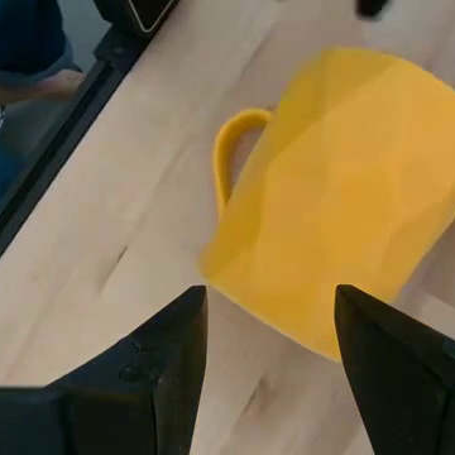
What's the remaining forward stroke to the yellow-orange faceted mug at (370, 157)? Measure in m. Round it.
0.04 metres.
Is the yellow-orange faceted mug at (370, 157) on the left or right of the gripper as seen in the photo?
Right.
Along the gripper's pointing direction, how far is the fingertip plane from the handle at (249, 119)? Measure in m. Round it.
0.13 metres.
